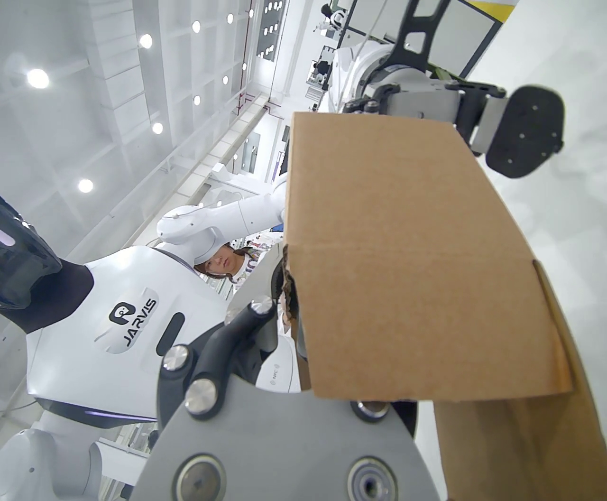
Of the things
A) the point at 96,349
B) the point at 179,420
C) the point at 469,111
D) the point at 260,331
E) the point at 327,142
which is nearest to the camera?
the point at 179,420

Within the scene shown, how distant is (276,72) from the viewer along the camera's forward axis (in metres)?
6.12

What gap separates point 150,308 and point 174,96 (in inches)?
233.05

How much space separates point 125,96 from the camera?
3.87m

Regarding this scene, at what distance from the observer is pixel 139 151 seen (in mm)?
4510

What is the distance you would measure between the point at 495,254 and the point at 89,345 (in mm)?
444

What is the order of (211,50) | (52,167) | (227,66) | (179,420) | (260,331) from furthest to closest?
1. (227,66)
2. (211,50)
3. (52,167)
4. (260,331)
5. (179,420)

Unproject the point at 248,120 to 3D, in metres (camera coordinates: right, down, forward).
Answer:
(-1.428, -3.418, 6.475)

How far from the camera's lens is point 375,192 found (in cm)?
8.2

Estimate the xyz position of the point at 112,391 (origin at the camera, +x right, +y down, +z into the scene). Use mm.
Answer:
(-258, 214, 292)

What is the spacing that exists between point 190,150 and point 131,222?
231.4cm

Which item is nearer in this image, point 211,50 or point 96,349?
point 96,349

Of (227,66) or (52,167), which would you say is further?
(227,66)

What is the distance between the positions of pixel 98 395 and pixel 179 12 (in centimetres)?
621.1

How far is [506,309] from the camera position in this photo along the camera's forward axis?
2.36 inches

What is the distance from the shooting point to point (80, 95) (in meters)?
3.23

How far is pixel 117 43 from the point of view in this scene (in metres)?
3.36

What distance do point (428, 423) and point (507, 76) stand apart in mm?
539

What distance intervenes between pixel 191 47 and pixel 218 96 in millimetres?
1430

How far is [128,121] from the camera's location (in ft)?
13.44

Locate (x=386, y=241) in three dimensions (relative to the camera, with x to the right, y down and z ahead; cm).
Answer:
(2.7, 0.1, 6.9)

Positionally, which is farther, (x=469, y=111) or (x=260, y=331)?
(x=469, y=111)

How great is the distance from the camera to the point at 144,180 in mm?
4607
